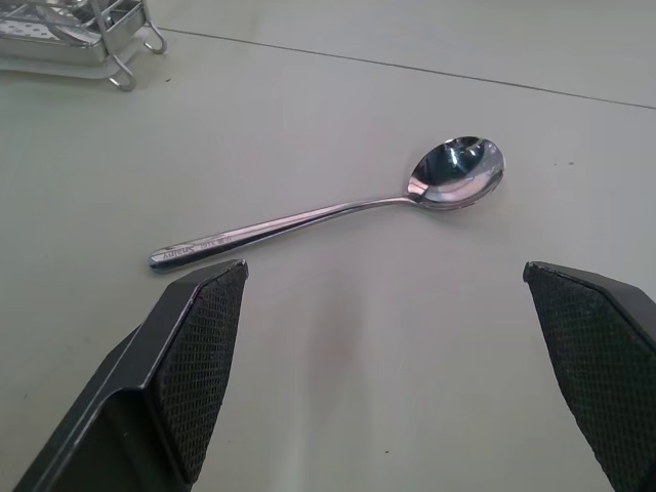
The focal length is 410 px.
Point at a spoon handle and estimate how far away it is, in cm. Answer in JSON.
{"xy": [178, 255], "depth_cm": 16.9}
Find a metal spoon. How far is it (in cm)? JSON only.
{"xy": [461, 169], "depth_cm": 20.1}
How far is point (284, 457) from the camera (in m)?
0.13
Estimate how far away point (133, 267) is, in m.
0.17
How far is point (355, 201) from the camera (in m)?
0.20
